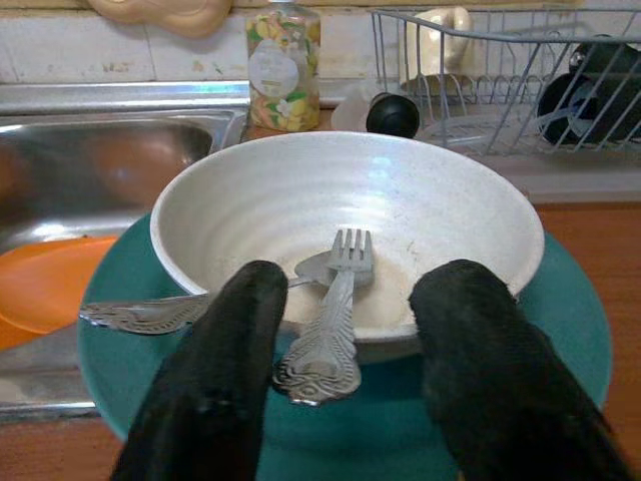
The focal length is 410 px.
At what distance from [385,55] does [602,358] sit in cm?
48.4

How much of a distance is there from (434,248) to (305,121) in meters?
0.300

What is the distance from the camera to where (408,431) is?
0.148 m

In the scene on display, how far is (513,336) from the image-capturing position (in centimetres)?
6.9

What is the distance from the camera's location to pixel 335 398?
0.090 meters

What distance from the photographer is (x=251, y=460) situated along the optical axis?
64 millimetres

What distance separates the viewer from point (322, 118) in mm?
506

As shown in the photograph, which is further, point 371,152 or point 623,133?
point 623,133

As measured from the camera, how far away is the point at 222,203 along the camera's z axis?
0.218 m

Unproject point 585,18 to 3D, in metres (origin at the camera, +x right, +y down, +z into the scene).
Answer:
(0.357, -0.292, 0.539)

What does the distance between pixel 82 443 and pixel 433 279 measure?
15.8cm

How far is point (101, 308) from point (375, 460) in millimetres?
103

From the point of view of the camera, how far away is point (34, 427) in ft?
0.550

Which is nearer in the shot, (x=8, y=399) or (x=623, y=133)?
(x=8, y=399)

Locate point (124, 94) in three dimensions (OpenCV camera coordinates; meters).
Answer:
(-0.269, -0.194, 0.550)

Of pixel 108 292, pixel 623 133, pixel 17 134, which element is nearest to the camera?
pixel 108 292

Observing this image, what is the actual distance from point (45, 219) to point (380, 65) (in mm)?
501

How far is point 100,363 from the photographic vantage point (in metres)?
0.160

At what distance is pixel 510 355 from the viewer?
0.065m

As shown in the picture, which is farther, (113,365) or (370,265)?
(370,265)

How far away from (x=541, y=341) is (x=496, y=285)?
1.7 centimetres

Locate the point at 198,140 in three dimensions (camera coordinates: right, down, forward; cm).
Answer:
(-14.2, -11.1, 47.1)

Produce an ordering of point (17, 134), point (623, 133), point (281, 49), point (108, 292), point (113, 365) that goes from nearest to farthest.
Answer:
point (113, 365)
point (108, 292)
point (623, 133)
point (281, 49)
point (17, 134)
